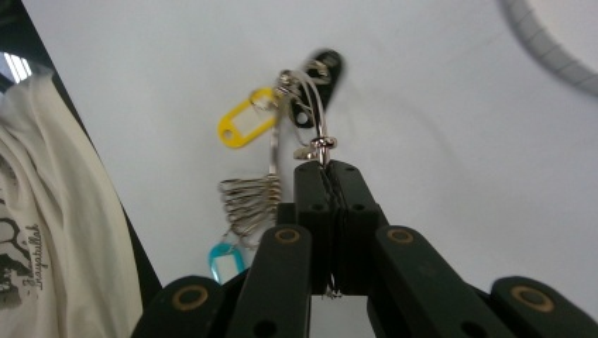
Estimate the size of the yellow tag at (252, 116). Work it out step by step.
True size ≈ 4.2 cm
Opposite edges: (222, 141), (272, 101)
Apparent size = √((272 - 222)² + (141 - 101)²) = 64 px
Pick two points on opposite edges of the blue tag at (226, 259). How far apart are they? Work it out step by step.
True size ≈ 1.9 cm
Opposite edges: (212, 269), (239, 251)
Apparent size = √((239 - 212)² + (269 - 251)²) = 32 px
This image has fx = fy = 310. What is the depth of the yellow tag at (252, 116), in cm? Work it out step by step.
Depth = focal length × true size / apparent size = 310 × 4.2 / 64 = 20.3 cm
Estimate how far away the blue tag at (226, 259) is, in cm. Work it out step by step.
Depth = focal length × true size / apparent size = 310 × 1.9 / 32 = 18.4 cm
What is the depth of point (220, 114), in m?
0.199
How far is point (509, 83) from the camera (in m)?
0.154
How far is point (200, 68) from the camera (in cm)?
20.3
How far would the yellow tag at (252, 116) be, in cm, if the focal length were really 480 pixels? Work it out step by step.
Depth = focal length × true size / apparent size = 480 × 4.2 / 64 = 31.5 cm
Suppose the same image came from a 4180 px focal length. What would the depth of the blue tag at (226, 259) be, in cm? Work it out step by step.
Depth = focal length × true size / apparent size = 4180 × 1.9 / 32 = 248.2 cm
